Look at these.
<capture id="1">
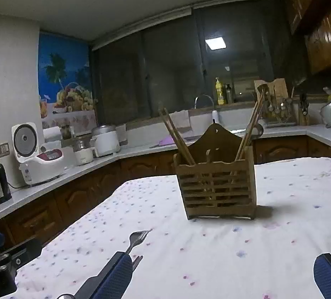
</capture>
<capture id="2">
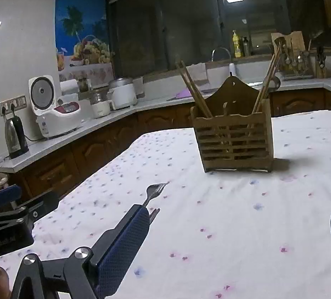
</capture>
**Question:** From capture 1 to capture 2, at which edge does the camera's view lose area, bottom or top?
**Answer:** Top.

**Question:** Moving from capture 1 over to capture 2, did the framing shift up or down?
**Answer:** Down.

